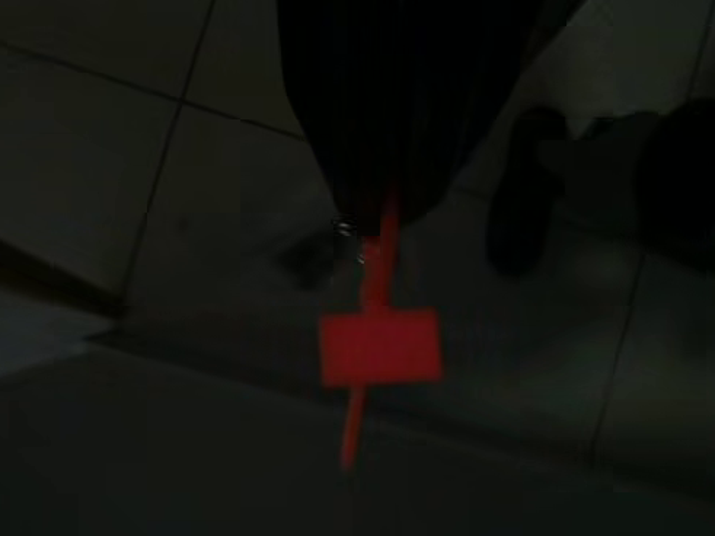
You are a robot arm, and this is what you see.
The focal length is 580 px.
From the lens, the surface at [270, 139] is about 66.4 cm away.
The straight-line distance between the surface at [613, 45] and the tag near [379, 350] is 70.1 cm.
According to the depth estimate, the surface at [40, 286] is 49.7 cm from the camera.
